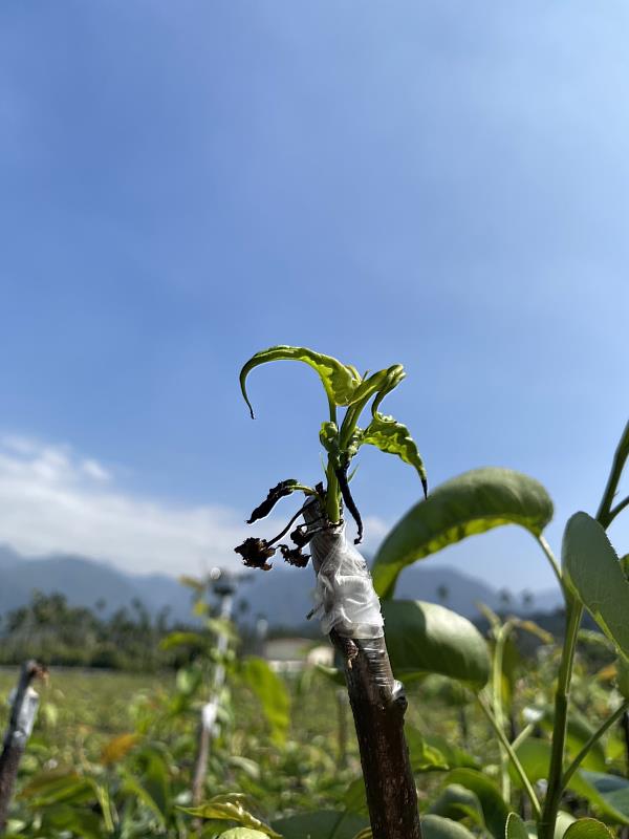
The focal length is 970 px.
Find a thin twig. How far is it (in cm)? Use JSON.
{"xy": [512, 757], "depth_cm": 45.1}
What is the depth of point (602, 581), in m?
0.35
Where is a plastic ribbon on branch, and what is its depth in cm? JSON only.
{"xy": [342, 583], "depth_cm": 34.2}
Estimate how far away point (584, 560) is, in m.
0.36
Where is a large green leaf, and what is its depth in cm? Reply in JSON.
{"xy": [460, 518], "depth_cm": 46.5}
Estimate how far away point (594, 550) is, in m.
0.36
